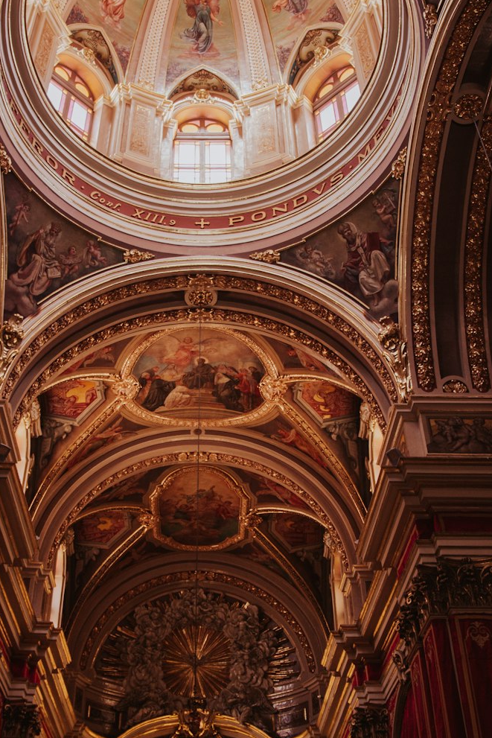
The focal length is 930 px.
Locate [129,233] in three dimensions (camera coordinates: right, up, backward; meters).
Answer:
(-1.84, 2.13, -14.64)

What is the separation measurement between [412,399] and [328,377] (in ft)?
9.01

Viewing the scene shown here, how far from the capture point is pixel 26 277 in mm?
13865

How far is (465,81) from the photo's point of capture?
12.3 metres

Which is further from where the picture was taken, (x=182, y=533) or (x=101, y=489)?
(x=182, y=533)

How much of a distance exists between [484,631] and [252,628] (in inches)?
439

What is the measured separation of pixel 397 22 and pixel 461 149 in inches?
92.5

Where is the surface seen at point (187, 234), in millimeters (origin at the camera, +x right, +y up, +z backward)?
(-931, 2135, -14902)

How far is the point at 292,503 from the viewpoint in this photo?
61.1 feet

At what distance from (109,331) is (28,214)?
2172 millimetres

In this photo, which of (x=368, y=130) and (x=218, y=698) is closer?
(x=368, y=130)

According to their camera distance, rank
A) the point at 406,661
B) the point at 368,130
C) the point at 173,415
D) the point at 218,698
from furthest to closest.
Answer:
the point at 218,698 > the point at 173,415 > the point at 368,130 > the point at 406,661

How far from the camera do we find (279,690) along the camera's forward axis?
2034 centimetres

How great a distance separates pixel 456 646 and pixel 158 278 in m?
7.07

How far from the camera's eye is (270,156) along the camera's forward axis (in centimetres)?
1628

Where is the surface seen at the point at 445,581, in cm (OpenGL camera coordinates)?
(234, -250, -1094)

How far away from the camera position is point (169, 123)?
1725 cm

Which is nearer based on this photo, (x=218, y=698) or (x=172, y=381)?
(x=172, y=381)

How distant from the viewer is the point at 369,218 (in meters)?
14.1

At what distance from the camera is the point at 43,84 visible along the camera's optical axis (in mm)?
15173

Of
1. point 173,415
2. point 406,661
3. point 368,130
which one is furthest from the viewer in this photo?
point 173,415

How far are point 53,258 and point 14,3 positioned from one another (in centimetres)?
363

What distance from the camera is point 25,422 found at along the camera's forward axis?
15.2 metres
